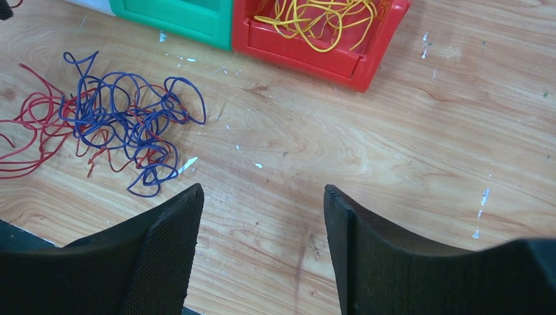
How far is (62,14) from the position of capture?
0.301m

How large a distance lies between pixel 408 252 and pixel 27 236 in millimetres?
342

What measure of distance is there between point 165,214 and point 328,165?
6.76 inches

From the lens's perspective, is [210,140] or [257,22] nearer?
[257,22]

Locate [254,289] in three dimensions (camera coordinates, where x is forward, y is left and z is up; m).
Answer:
(0.238, 0.018, -0.113)

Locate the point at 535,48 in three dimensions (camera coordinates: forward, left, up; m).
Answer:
(0.245, -0.228, 0.094)

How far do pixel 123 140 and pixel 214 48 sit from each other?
0.125 meters

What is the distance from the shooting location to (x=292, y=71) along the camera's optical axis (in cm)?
26.5

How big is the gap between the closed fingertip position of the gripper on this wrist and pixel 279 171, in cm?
10.3

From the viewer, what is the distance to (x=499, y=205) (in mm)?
229

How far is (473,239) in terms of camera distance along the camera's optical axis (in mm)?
227

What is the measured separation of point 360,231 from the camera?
86 mm

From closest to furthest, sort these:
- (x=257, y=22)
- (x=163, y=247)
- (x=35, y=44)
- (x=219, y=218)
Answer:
1. (x=163, y=247)
2. (x=257, y=22)
3. (x=219, y=218)
4. (x=35, y=44)

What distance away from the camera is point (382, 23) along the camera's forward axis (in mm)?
196

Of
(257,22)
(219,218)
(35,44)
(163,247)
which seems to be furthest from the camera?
(35,44)

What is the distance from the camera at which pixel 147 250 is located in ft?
0.272

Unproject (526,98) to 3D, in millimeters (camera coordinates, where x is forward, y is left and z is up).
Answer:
(240, -216, 49)

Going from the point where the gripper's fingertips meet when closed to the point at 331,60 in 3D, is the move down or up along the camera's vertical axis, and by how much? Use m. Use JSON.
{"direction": "up", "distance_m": 0.095}

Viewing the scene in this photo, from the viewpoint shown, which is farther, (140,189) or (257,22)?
(140,189)

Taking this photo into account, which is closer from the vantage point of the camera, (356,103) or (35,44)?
(356,103)

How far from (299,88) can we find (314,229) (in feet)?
0.416

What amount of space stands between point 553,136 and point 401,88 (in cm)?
12.8

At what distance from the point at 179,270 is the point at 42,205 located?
246 millimetres

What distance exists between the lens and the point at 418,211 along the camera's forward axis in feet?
0.770

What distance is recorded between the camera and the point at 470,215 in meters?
0.230

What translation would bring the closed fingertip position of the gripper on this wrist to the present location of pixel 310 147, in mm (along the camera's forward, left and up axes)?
(103, -37, 27)

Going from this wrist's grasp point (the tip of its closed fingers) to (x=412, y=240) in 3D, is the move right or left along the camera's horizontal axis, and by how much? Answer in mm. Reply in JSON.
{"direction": "right", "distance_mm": 43}
